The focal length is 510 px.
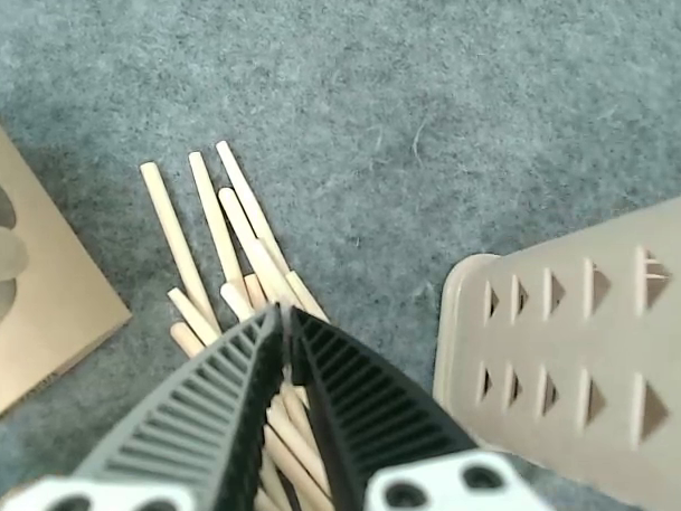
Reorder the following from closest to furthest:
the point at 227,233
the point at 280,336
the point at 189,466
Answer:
the point at 189,466, the point at 280,336, the point at 227,233

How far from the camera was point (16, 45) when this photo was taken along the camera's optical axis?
187 millimetres

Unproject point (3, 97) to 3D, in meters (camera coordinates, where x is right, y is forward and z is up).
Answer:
(-0.122, 0.183, 0.057)

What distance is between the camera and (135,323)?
0.593 feet

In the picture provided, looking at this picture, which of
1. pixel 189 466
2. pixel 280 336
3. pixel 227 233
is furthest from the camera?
pixel 227 233

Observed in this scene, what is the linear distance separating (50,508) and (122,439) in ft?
0.06

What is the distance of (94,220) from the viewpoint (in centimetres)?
18.3

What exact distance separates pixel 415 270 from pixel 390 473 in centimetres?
13.1

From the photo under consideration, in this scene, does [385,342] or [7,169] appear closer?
[7,169]

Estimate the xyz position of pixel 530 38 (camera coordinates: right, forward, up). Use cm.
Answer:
(8.4, 22.6, 9.5)

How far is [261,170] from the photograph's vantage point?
7.71 inches

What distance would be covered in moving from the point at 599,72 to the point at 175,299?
0.21m

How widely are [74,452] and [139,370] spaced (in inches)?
1.35

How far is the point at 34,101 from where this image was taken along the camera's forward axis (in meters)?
0.18

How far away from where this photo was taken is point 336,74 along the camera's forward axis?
206 mm

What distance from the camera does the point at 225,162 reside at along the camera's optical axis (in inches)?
7.54

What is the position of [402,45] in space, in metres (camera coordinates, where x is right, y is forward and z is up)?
(0.026, 0.214, 0.088)

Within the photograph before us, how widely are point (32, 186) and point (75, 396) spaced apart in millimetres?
74

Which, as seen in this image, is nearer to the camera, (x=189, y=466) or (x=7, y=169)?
(x=189, y=466)

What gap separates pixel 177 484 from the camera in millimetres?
77

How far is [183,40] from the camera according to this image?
19.8 cm

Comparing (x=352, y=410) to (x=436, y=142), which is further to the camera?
(x=436, y=142)

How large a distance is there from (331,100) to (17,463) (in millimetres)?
172
